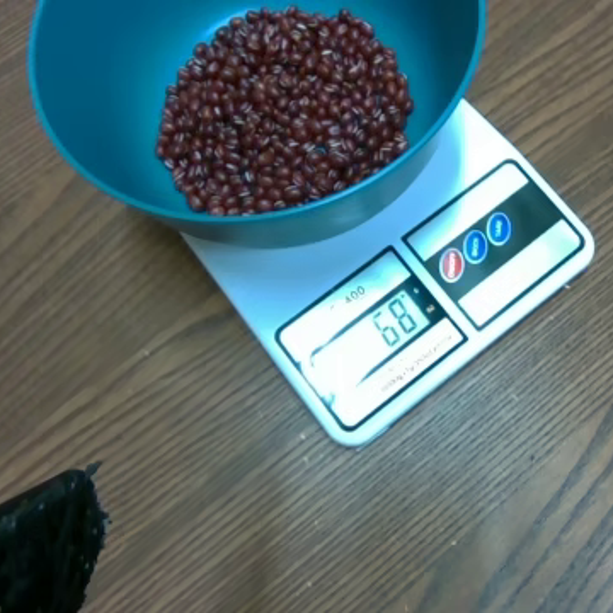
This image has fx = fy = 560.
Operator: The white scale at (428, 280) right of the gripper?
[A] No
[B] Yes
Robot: B
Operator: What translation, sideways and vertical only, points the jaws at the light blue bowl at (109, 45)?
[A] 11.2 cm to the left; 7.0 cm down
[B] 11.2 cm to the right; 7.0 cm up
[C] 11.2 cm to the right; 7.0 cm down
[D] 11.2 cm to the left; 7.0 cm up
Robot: D
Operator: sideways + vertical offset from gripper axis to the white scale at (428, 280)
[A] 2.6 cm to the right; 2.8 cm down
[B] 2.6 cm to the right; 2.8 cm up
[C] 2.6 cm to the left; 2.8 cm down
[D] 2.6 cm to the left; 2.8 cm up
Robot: A
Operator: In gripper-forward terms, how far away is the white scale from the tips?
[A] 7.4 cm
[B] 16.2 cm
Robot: B
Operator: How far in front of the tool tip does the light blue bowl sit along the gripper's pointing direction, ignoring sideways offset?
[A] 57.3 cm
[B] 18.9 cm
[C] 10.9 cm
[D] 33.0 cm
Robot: B
